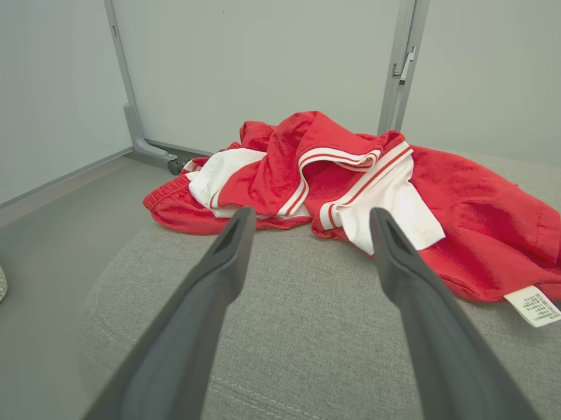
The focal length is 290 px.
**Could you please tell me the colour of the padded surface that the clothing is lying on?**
Grey

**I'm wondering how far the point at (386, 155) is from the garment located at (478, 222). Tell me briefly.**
Looks like 11.2 centimetres.

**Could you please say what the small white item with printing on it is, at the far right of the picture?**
A clothing label

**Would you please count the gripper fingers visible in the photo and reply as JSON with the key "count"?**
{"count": 2}

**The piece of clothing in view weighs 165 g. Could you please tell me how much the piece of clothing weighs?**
165 g

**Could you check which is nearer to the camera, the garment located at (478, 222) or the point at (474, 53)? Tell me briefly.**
It's the garment located at (478, 222).

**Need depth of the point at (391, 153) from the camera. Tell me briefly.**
I'd estimate 30.1 centimetres.

